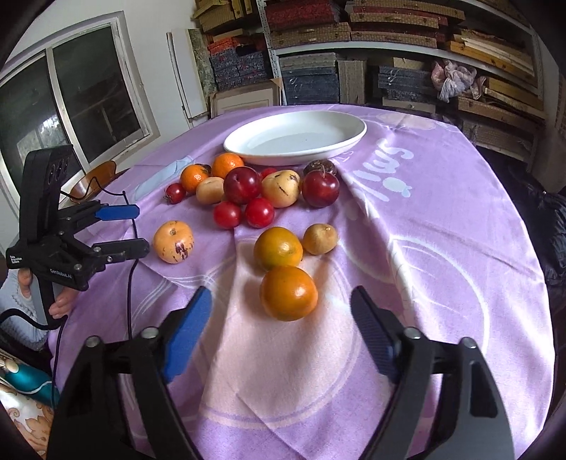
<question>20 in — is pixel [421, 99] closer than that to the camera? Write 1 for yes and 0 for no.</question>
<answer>0</answer>
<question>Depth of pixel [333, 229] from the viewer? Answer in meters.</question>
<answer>0.18 m.</answer>
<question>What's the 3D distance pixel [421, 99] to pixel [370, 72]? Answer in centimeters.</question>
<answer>39 cm.</answer>
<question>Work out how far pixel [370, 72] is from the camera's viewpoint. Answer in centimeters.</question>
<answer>105 cm.</answer>
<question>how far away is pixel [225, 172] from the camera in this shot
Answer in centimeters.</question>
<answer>29 cm.</answer>
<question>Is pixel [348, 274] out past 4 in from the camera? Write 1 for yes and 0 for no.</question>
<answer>1</answer>
